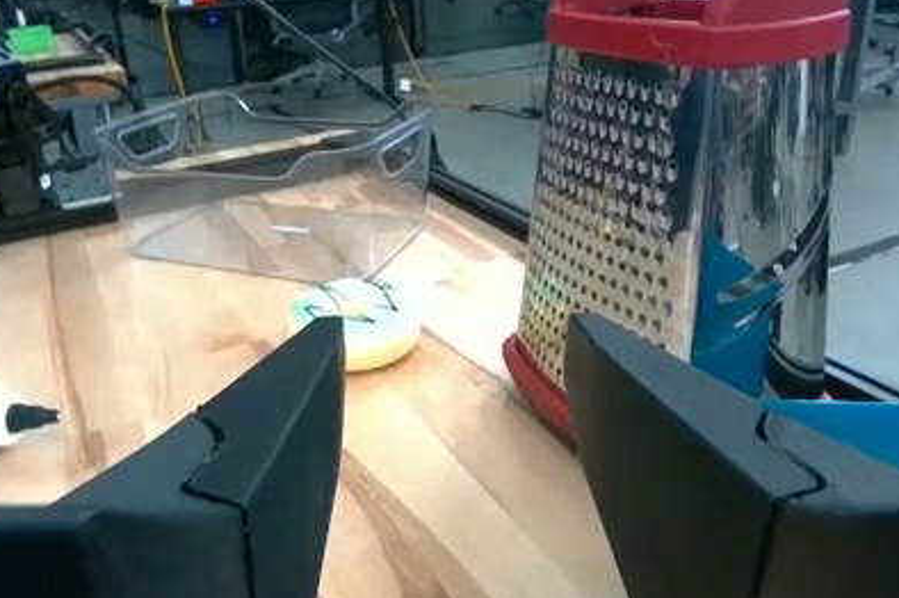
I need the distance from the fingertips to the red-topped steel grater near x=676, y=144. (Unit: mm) 201 millimetres
